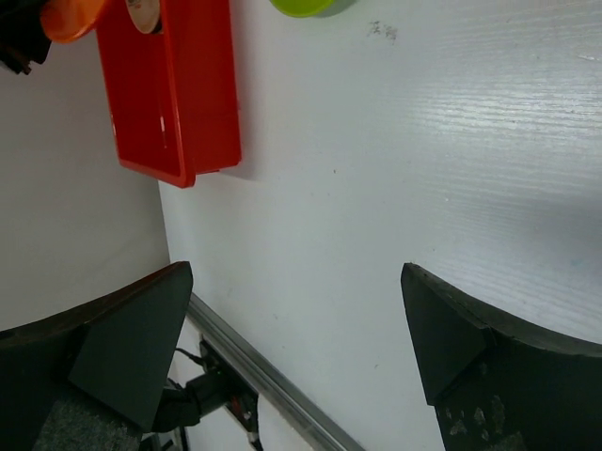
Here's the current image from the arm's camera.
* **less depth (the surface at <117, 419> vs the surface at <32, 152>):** the surface at <117, 419>
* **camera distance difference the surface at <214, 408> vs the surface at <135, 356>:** 49 centimeters
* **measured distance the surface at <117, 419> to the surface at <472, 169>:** 21 centimeters
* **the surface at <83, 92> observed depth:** 65 centimeters
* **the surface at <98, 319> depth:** 9 centimeters
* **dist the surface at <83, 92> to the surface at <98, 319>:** 71 centimeters
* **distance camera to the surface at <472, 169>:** 22 centimeters
